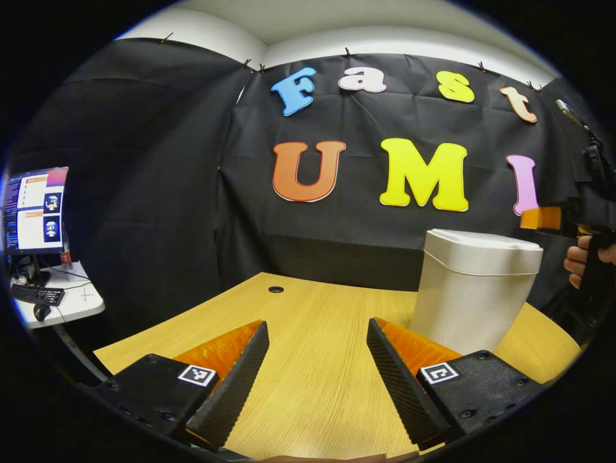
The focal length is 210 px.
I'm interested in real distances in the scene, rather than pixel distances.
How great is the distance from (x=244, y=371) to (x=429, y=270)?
0.36 metres

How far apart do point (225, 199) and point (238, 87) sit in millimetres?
700

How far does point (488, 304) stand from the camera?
20.9 cm

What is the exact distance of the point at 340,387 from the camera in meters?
0.25

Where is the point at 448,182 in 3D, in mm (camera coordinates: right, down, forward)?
(508, -210, 627)

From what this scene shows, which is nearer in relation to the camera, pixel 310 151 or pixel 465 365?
pixel 465 365

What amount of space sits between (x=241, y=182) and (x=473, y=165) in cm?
94.2

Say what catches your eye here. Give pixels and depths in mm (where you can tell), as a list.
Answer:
- keyboard (37,295)
- lit monitor (33,209)
- white desktop bin (471,294): 220 mm
- wooden table (309,383): 261 mm
- white side desk (74,303)

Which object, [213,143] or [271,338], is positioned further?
[213,143]

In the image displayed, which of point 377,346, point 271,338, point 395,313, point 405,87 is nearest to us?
point 377,346

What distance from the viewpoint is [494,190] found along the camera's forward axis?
1.811 feet

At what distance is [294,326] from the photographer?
454 mm

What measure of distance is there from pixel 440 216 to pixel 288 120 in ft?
2.49

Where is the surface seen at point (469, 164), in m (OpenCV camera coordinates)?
(0.609, -0.300, 0.591)

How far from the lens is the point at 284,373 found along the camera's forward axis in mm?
287

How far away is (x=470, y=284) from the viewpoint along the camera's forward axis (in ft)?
0.73

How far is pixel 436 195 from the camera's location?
646mm

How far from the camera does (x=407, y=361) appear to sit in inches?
3.24
